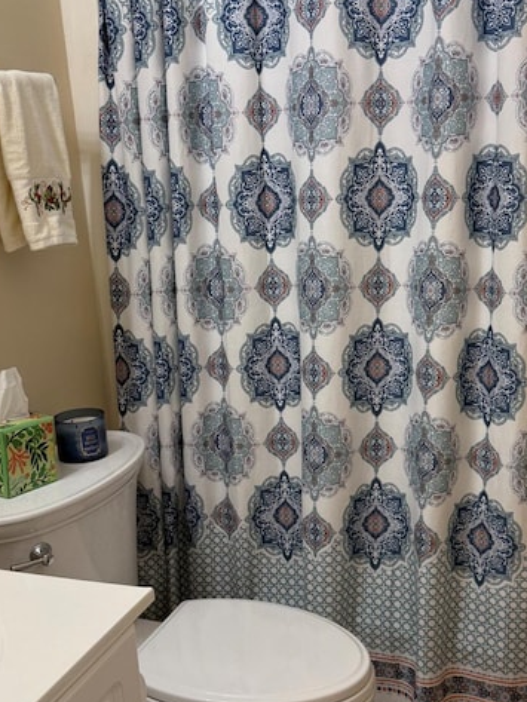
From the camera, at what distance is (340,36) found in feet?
5.63

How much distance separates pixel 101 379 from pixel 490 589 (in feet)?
3.22

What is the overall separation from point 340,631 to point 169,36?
1.22m

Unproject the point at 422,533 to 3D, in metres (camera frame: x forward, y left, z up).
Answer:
(1.83, -0.32, -0.37)

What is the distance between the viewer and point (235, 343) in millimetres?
1945

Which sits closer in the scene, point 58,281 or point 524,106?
point 524,106

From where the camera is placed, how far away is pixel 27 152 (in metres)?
1.70

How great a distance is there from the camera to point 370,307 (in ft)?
5.97

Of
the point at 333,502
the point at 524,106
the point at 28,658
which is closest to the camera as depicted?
the point at 28,658

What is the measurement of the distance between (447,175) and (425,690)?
106 centimetres

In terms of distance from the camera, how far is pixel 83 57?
1996 millimetres

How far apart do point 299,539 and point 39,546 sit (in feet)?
2.01

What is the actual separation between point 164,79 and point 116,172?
0.22 m

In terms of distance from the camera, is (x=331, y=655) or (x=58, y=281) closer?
(x=331, y=655)

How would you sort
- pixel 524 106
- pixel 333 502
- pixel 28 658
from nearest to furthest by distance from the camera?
pixel 28 658 < pixel 524 106 < pixel 333 502

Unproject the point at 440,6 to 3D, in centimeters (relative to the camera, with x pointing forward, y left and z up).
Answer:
(163, -31, 61)

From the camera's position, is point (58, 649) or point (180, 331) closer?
point (58, 649)

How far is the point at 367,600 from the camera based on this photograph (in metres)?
1.97

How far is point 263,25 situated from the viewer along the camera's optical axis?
1.80m

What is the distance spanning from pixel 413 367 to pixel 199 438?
52 centimetres

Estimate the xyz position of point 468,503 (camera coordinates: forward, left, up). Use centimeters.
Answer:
(182, -41, -31)

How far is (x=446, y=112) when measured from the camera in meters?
1.66

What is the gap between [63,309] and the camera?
1.98 metres
